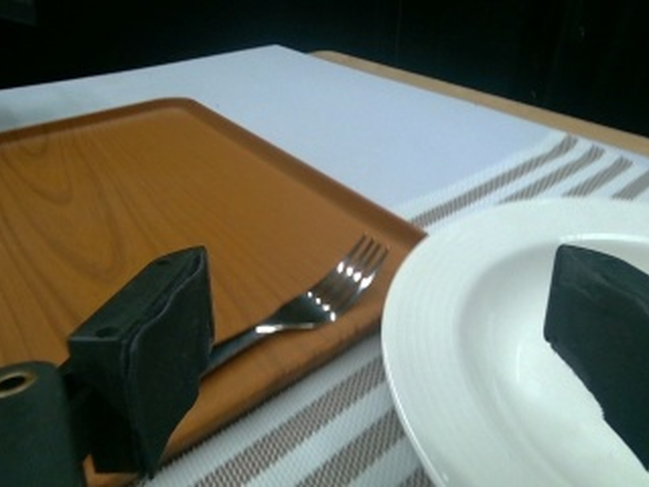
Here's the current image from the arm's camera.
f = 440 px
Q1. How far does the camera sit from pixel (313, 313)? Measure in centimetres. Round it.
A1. 21 centimetres

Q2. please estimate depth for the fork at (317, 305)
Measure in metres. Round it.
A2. 0.21 metres

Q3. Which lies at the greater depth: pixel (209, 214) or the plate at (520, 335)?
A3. pixel (209, 214)

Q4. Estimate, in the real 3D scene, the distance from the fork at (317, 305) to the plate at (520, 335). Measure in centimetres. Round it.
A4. 9 centimetres

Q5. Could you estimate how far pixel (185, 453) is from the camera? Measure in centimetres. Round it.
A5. 16 centimetres

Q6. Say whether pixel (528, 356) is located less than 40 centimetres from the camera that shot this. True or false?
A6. true

